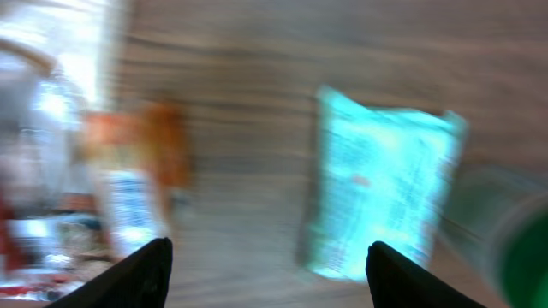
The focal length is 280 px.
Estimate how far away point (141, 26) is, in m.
0.155
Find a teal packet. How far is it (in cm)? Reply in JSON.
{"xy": [389, 149], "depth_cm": 17.5}
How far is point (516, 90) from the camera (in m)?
0.170
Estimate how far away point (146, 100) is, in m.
0.166
